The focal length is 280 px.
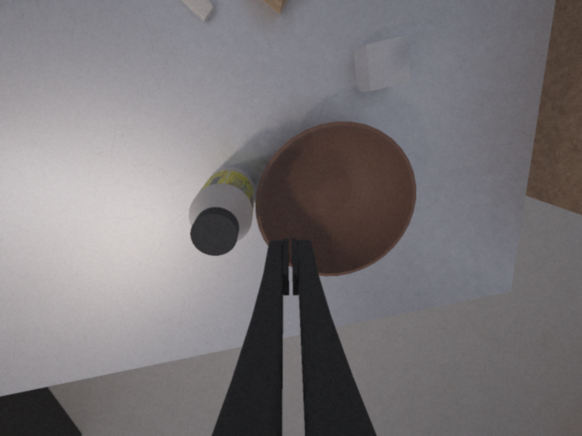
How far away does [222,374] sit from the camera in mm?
1409

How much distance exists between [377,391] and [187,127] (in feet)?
5.803

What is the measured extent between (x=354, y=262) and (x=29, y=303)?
13.63 inches

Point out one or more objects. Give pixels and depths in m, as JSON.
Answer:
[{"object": "bowl", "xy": [338, 195], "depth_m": 0.286}, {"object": "bottle", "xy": [221, 211], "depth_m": 0.182}]

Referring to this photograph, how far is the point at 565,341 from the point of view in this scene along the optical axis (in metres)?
1.550

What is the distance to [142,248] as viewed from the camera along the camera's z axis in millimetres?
292

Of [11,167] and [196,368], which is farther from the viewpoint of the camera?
[196,368]

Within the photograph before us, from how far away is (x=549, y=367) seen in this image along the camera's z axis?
63.82 inches

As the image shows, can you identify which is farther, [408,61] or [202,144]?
[202,144]

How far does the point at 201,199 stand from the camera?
7.80 inches

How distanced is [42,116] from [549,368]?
2.385 metres

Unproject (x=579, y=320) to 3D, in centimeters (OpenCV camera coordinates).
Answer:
(152.7, 54.2, 149.8)

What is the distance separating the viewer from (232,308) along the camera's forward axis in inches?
12.99

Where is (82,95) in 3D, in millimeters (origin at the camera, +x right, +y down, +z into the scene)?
(-174, -102, 236)

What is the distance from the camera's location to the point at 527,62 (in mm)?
259

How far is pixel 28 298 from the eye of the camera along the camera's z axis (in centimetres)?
30.1

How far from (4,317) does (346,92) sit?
1.399 feet

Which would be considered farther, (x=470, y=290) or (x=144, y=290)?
(x=470, y=290)
